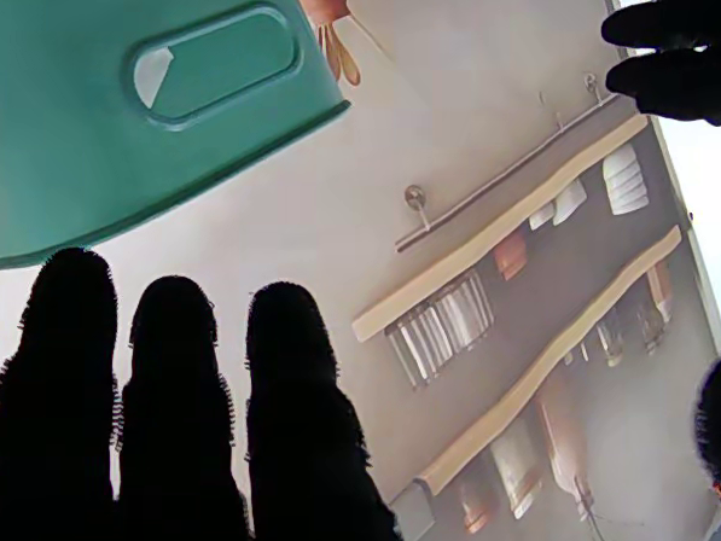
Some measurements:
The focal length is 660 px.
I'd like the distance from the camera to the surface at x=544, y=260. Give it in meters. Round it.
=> Close to 1.01 meters.
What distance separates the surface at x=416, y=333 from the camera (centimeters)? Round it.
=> I'd say 83 centimeters.
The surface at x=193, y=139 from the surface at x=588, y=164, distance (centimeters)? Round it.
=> They're about 96 centimeters apart.
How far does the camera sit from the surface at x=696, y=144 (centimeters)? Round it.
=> Approximately 132 centimeters.
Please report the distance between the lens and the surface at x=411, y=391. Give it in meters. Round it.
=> 0.83 meters from the camera.
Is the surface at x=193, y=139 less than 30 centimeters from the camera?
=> Yes.
